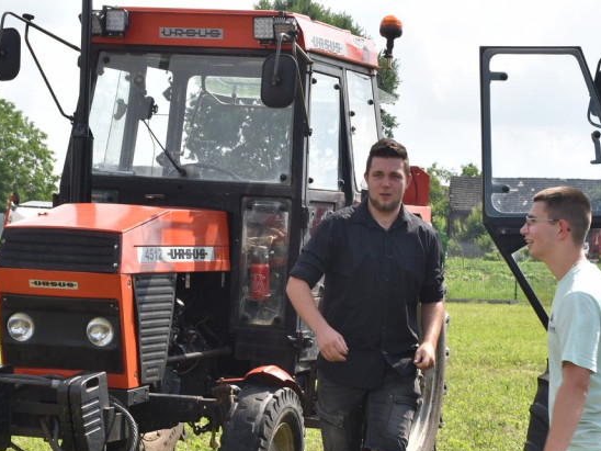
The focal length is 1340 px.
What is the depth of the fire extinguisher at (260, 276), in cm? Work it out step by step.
Endpoints: (259, 246), (259, 300)
Actual size ≈ 29.5 cm
Size in pixels = 300 - 246 = 54 px
Distance = focal length * actual size / size in pixels = 1340 * 29.5 / 54 = 732.0 cm
